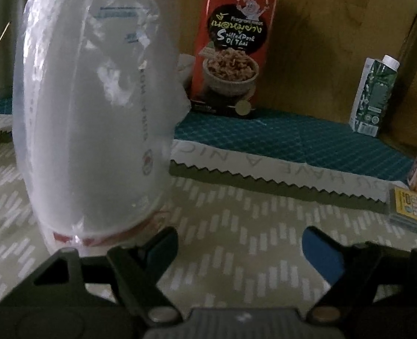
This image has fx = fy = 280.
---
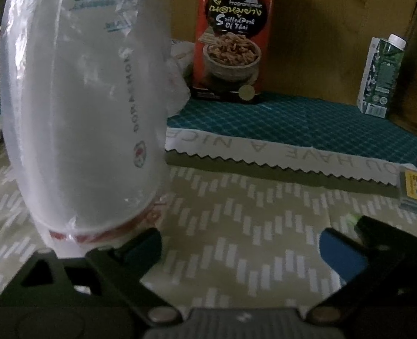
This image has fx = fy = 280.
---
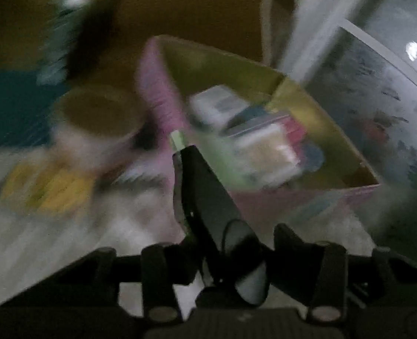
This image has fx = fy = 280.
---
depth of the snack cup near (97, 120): 23.1 cm
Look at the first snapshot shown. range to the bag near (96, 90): 10.0 cm
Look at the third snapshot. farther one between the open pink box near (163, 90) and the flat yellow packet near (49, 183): The open pink box
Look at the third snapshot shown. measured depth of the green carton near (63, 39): 30.2 cm
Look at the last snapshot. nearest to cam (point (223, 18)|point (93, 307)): Point (93, 307)
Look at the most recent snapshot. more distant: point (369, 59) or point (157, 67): Point (369, 59)
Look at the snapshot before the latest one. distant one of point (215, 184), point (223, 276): Point (215, 184)
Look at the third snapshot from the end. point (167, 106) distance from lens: 14.4 cm
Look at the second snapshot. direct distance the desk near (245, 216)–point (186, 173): 6.1 cm
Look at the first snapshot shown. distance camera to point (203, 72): 33.0 cm
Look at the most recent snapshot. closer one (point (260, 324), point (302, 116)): Point (260, 324)
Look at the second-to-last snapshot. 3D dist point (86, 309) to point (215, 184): 14.9 cm
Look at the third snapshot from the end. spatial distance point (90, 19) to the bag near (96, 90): 2.8 cm
